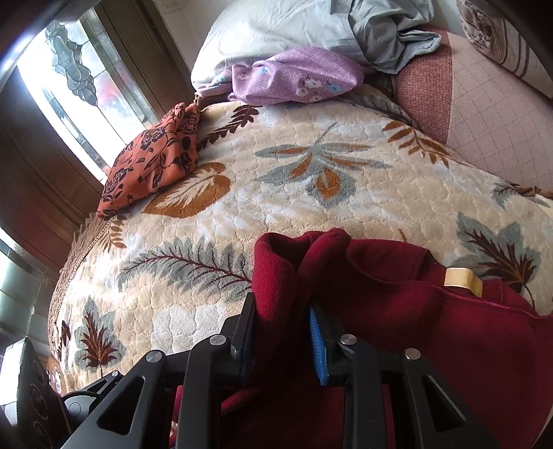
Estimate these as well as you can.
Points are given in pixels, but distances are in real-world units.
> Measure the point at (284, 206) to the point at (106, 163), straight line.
Straight line: 79.7 cm.
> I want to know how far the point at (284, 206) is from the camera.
Around 22.9 cm.
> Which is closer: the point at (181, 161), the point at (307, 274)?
The point at (307, 274) is closer.
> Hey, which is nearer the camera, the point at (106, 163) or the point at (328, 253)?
It's the point at (328, 253).
